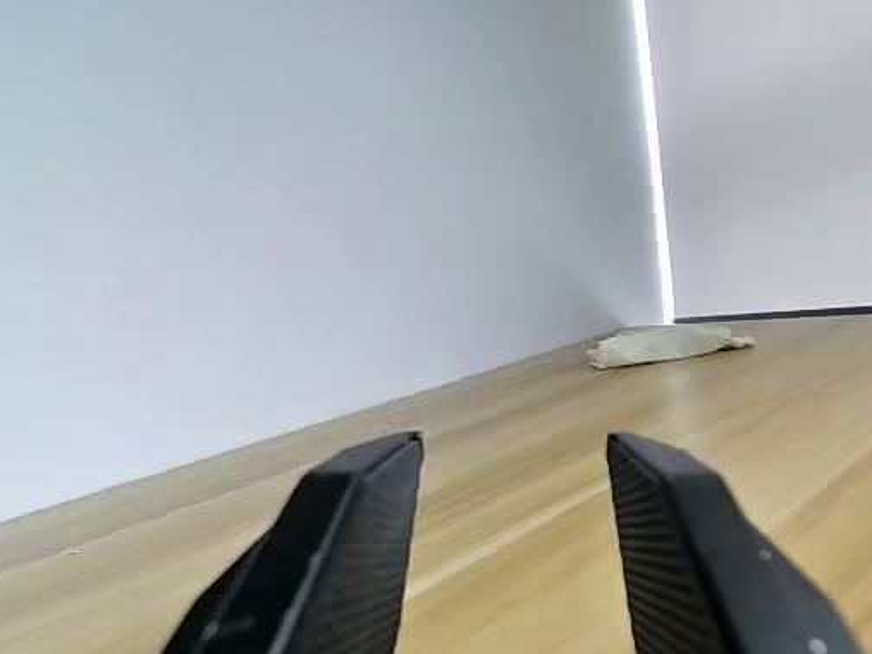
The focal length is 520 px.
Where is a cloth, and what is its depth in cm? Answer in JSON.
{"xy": [659, 343], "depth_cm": 76.2}
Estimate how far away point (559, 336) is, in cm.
89.9
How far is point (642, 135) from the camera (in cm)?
95.6
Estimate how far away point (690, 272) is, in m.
1.02
